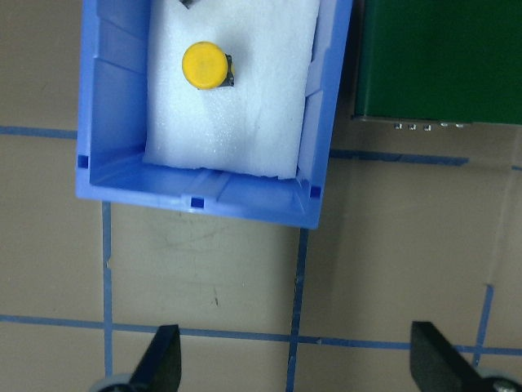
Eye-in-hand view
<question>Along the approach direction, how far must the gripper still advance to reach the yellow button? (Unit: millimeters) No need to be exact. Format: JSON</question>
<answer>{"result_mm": 172}</answer>
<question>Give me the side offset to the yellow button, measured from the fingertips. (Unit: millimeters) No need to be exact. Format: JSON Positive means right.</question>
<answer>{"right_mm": -63}</answer>
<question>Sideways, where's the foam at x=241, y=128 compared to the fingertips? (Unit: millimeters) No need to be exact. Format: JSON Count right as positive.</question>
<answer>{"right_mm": -37}</answer>
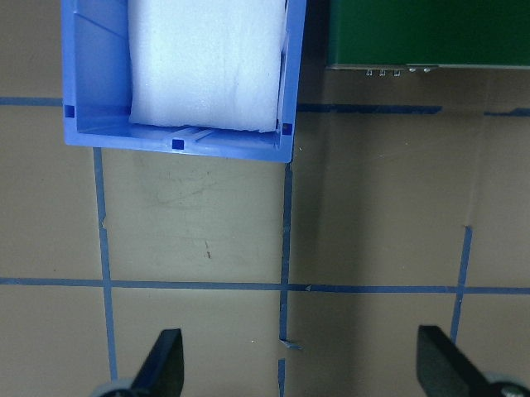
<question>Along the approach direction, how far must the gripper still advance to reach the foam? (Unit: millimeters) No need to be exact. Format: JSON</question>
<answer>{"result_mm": 282}</answer>
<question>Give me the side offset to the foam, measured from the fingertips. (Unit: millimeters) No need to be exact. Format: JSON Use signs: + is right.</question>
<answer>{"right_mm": -80}</answer>
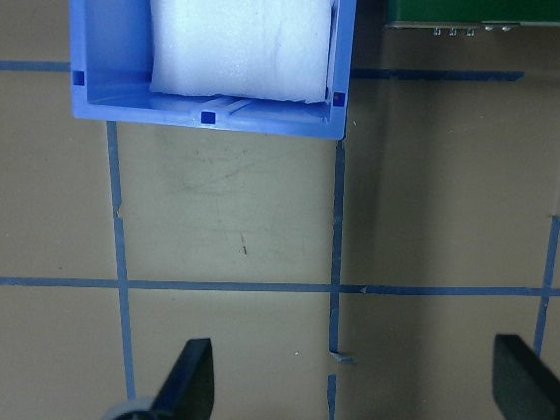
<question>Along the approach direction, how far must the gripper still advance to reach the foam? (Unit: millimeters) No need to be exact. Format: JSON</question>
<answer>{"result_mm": 282}</answer>
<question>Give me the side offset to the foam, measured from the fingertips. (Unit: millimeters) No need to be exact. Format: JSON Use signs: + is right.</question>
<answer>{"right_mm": -80}</answer>
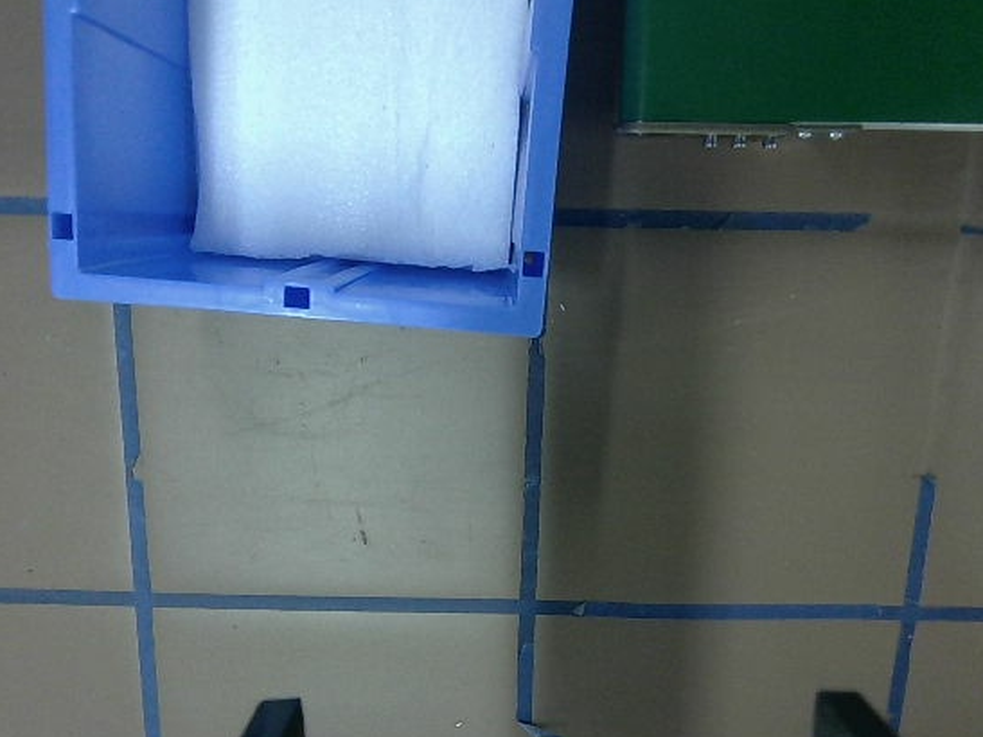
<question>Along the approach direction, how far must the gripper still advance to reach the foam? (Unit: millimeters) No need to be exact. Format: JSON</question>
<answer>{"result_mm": 282}</answer>
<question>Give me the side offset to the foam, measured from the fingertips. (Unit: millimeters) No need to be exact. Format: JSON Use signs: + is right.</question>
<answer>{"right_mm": -80}</answer>
